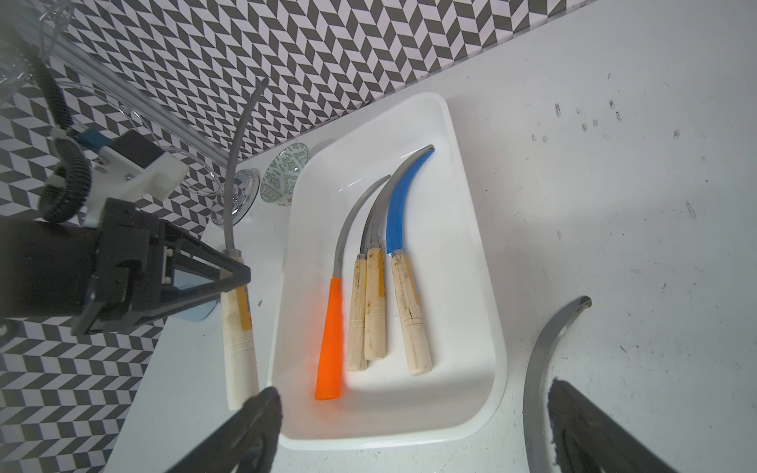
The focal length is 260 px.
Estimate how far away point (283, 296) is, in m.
0.32
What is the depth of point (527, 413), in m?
0.22
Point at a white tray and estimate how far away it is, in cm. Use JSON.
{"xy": [392, 408], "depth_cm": 26.3}
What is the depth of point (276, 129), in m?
0.65
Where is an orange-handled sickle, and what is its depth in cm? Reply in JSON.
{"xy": [329, 362], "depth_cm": 31.4}
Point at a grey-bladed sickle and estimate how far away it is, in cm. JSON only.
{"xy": [371, 189], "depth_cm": 40.8}
